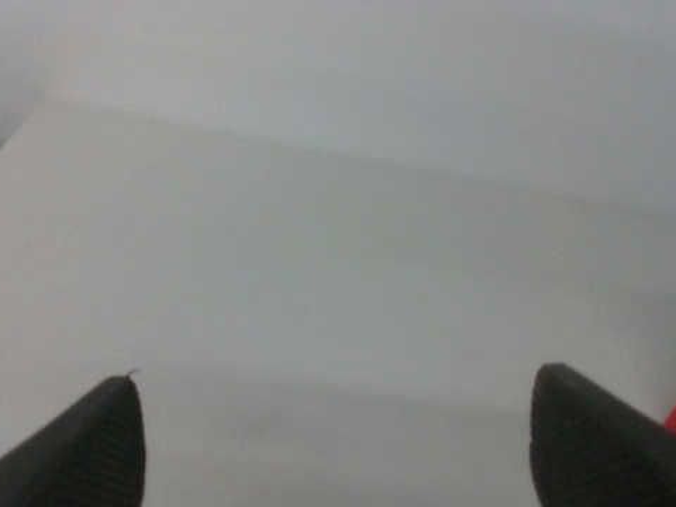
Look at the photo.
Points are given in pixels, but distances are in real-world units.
- How much is the distance from pixel (342, 378) to pixel (103, 327)?
- 14.6 centimeters.
- distance camera pixel (509, 233)
- 60.3 centimeters.
- Identify the one closer to the camera: pixel (103, 327) or pixel (202, 240).
- Pixel (103, 327).
